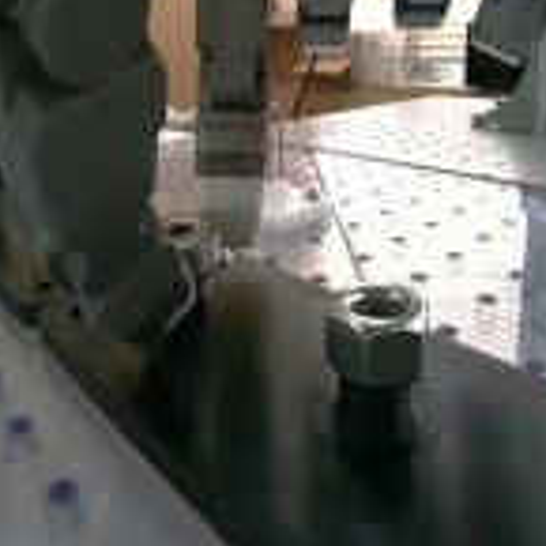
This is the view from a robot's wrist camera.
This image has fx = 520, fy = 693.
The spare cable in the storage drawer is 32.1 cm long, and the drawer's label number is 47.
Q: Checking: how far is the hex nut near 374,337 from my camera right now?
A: 91 mm
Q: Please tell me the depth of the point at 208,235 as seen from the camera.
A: 143 mm
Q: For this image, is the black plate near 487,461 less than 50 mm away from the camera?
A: No
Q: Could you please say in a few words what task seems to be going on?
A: Robotic handling of metal nuts
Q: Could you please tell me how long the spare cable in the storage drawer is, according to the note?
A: The spare cable in the storage drawer is 32.1 cm long.
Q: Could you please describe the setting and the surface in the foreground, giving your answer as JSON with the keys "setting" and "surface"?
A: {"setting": "indoor robotics workspace", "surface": "dark, smooth, reflective plate"}
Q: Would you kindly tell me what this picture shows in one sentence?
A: A close-up view shows a metal hex nut on a dark reflective surface, with another nut near a grey robotic gripper finger and a bright table dotted with holes behind.
